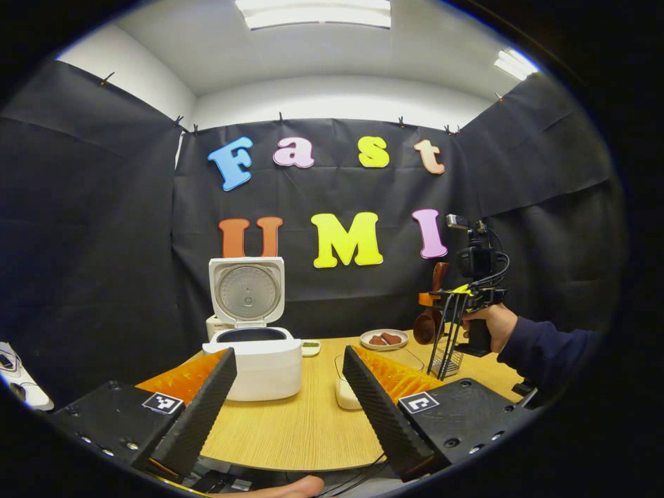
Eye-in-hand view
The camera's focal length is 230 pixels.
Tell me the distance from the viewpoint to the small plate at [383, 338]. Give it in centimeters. 86.1 centimeters
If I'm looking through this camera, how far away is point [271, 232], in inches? 42.9 inches
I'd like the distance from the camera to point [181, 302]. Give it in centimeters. 94.3 centimeters
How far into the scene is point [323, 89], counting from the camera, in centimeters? 137.0 centimeters
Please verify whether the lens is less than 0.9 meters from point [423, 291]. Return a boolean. false
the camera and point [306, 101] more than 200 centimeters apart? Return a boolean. false
